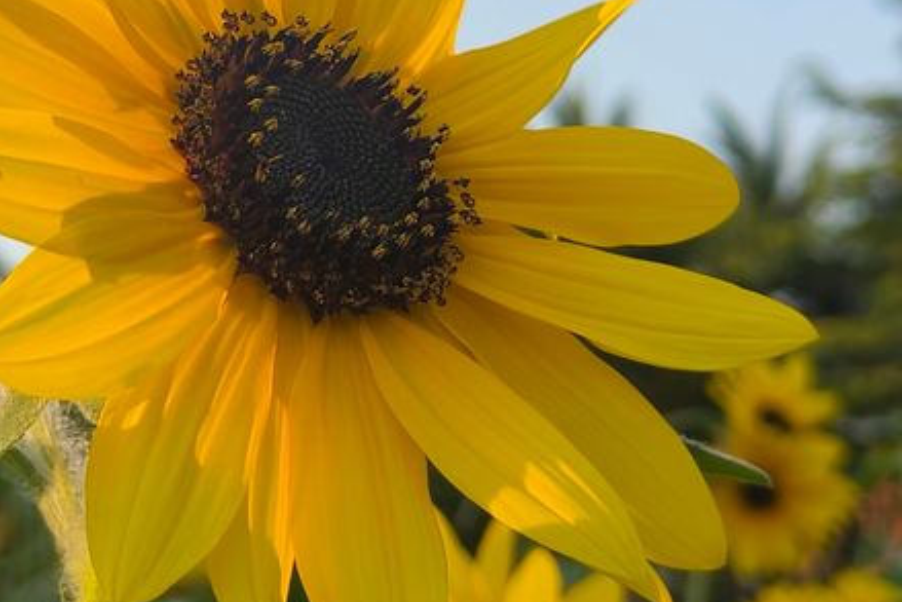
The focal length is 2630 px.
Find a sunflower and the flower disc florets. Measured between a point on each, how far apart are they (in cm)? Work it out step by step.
Sunflower: pixel (290, 210), depth ≈ 28.5 cm
Flower disc florets: pixel (319, 167), depth ≈ 29.7 cm
Gap across the image ≈ 0.6 cm
Depth gap = 29.7 - 28.5 = 1.2 cm
Straight-line distance = √(gap across the image² + depth gap²) = √(0.6² + 1.2²) = 1.3 cm
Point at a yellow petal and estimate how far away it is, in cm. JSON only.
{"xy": [266, 527], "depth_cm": 26.1}
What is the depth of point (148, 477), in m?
0.25
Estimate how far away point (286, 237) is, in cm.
28.3
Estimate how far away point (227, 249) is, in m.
0.28
